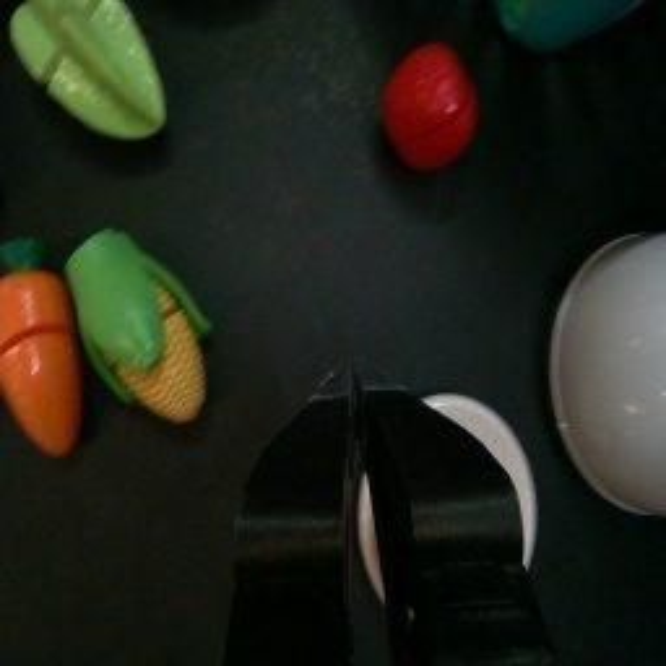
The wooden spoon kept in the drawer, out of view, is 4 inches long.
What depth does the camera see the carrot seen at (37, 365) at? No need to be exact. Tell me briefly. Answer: About 18 cm.
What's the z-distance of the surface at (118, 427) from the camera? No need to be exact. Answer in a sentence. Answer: It's 21 cm away.
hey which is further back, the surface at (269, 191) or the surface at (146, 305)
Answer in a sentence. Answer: My answer is the surface at (269, 191).
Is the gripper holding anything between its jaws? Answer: No, the jaws look closed with nothing held between them.
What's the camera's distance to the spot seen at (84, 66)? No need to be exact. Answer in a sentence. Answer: I'd estimate 19 cm.
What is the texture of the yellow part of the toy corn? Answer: Bumpy, with rows of kernels
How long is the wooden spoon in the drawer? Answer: 4 inches
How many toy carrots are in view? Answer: There is one toy carrot.
